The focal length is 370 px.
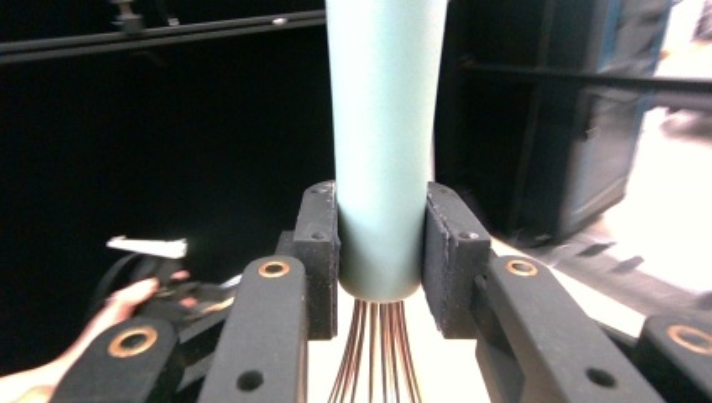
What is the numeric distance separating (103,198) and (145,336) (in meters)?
1.15

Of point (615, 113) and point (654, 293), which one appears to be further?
point (615, 113)

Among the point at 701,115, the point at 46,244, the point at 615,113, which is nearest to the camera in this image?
the point at 46,244

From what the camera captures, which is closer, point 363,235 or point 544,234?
point 363,235

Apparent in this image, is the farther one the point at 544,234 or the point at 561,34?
the point at 544,234

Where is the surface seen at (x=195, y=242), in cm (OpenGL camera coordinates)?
(-52.2, -13.6, -119.2)

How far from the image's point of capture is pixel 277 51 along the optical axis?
109.2 cm

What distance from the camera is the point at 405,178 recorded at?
0.08m

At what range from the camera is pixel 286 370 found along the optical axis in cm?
4.9

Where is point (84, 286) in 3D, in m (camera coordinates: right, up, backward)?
(-0.778, -0.245, -1.042)

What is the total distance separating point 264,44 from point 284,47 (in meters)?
0.06

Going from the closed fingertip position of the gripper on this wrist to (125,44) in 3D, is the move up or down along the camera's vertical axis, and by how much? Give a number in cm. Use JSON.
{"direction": "up", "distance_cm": 38.9}

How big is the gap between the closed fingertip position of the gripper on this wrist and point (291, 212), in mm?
1244

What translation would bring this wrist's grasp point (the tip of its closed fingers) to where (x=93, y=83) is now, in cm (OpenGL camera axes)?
(-66.1, 30.1, -79.0)

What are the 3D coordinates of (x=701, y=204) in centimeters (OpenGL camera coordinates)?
(174.7, -1.4, -183.2)

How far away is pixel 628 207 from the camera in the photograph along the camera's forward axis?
1.89m

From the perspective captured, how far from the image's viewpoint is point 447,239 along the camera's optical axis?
0.254ft

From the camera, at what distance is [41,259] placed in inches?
37.64

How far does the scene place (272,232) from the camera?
4.350 feet

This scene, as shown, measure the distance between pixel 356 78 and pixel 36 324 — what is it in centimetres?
132.8

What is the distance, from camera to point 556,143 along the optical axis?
4.468 feet

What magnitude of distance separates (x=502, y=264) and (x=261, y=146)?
1.18m

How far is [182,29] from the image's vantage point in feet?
3.06

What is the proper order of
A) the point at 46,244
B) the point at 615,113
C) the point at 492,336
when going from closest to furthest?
1. the point at 492,336
2. the point at 46,244
3. the point at 615,113

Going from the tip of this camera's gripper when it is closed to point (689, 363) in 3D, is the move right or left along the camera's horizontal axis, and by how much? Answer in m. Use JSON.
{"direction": "right", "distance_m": 0.039}

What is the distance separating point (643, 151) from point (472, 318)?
310.0 centimetres

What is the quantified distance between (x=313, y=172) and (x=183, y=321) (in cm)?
94.2
